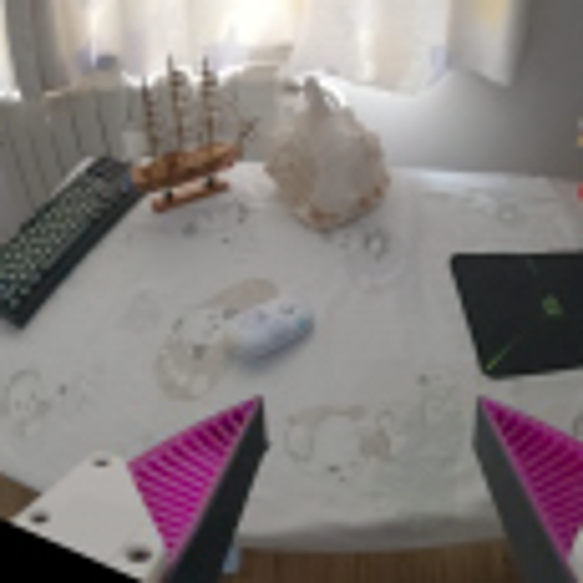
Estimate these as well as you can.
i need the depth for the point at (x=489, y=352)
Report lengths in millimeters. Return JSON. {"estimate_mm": 467}
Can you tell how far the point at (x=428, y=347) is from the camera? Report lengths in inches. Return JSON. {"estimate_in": 18.9}
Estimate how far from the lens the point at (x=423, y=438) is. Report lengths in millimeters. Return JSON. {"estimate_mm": 406}
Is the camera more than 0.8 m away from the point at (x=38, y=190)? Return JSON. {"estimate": true}
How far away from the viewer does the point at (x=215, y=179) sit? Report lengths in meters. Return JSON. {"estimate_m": 0.716}
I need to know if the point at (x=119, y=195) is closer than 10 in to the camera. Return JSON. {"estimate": false}
